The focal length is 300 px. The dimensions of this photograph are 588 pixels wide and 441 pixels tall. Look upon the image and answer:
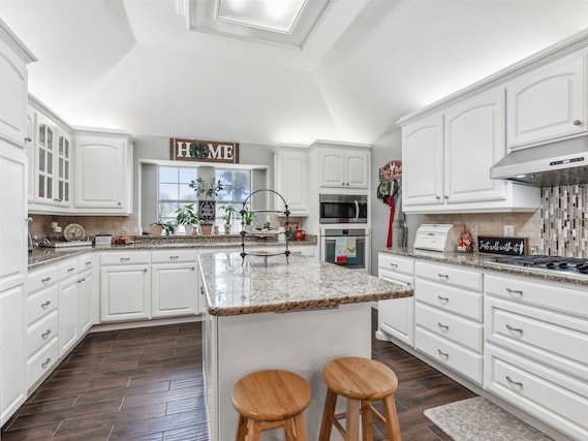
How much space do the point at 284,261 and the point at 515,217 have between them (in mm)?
1895

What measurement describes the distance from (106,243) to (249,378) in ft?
10.5

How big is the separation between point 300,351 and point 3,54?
226cm

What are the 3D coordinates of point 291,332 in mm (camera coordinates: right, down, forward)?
(-10, 486, 1315)

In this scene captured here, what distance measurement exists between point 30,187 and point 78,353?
1.52m

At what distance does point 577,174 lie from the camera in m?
1.81

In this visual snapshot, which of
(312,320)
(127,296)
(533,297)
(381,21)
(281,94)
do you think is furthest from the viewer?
(281,94)

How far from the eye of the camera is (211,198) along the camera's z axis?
4.40 meters

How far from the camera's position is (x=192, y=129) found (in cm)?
414

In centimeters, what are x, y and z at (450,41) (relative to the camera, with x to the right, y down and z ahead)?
(131, -150, 255)

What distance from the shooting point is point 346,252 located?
4125mm

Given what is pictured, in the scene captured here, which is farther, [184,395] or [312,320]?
[184,395]

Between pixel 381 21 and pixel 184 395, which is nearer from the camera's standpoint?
pixel 184 395

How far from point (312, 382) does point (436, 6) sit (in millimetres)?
2814

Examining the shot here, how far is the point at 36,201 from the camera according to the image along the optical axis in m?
2.63

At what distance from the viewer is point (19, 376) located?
6.00 ft

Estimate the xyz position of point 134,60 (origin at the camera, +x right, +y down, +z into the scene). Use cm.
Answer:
(-176, -177, 332)

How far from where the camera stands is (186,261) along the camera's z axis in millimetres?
3558

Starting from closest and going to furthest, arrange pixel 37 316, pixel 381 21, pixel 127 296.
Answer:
pixel 37 316 → pixel 381 21 → pixel 127 296

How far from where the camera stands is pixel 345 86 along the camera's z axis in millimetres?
3759

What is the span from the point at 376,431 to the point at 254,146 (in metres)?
3.74

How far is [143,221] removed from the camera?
4.16 metres
